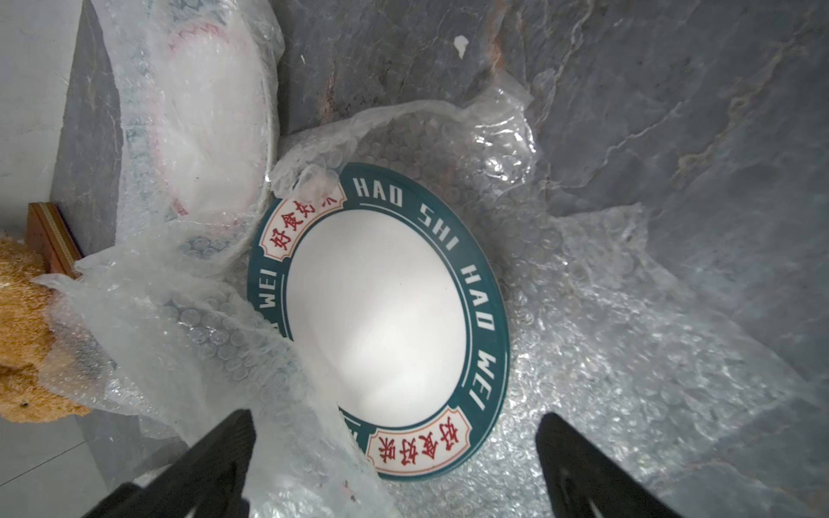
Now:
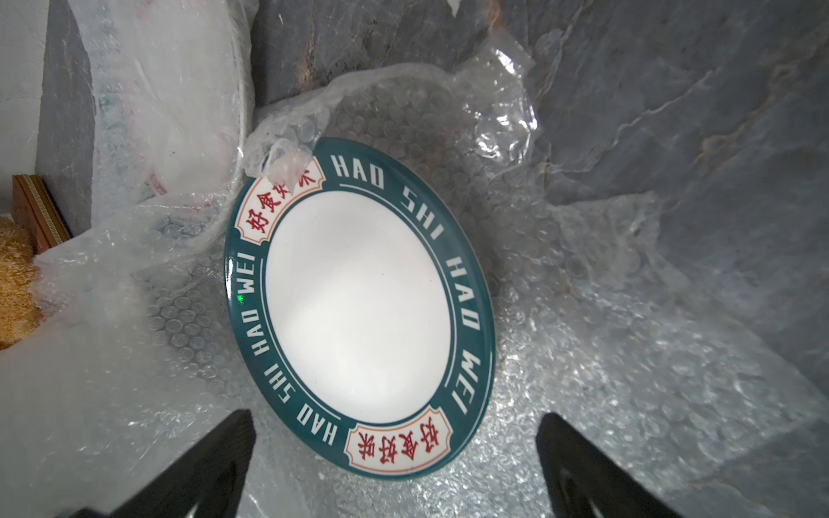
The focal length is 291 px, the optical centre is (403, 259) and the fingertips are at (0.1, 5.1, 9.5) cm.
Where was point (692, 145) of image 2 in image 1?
[670, 163]
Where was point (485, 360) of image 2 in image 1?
[500, 358]
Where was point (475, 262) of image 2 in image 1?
[488, 269]
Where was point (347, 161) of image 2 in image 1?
[368, 182]
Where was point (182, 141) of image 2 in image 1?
[208, 168]
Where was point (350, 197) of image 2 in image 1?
[369, 214]
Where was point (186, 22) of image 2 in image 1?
[220, 64]
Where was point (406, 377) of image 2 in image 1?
[424, 380]
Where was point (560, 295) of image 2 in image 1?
[565, 296]
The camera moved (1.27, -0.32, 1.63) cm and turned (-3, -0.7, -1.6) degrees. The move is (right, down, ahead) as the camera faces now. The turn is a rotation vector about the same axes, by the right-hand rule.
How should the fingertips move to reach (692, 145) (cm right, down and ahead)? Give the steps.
Same point in image 1: (670, 163)
Lens distortion: small
Corrected for the turn = (670, 163) rotated by (3, 0.7, 1.6) degrees = (685, 152)
Disparity in x = 685 - 692 = -7 px, too small to triangulate
Depth ≈ 10.8 cm
Right of the camera ≈ 10.8 cm
Down from the camera ≈ -4.0 cm
Offset = (right, down, depth) - fingertips = (10.8, -4.0, 10.8) - (0.1, 5.1, 9.5) = (10.7, -9.1, 1.3) cm
Between the fingers? no
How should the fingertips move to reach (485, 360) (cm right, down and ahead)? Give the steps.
Same point in image 1: (500, 358)
Lens distortion: small
Corrected for the turn = (500, 358) rotated by (3, 0.7, 1.6) degrees = (500, 344)
Disparity in y = 344 - 360 = -16 px
Pixels from centre = 344 - 259 = 85 px
Depth = (focal length · move down - pixels from centre · move ahead) / disparity = (291 · (-0.32) - 85 · 1.63) / (-16) = (-93.12 - 138.55) / (-16) = -231.67 / (-16) = 14.5 cm
Right of the camera ≈ 4.1 cm
Down from the camera ≈ 4.7 cm
Offset = (right, down, depth) - fingertips = (4.1, 4.7, 14.5) - (0.1, 5.1, 9.5) = (4.0, -0.4, 5.0) cm
Between the fingers? no
